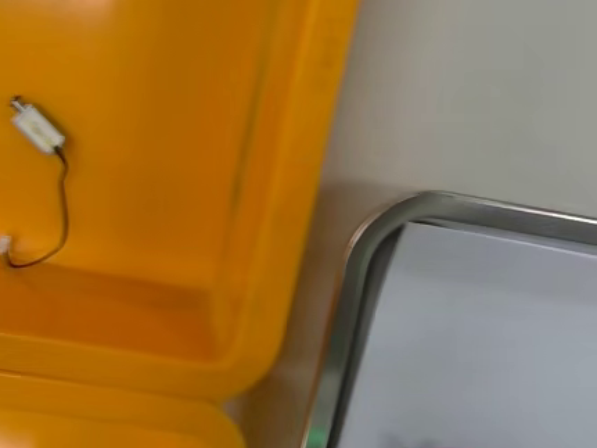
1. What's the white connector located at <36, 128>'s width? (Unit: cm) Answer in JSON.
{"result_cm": 1.1}
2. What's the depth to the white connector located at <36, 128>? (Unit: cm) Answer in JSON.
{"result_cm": 23.0}
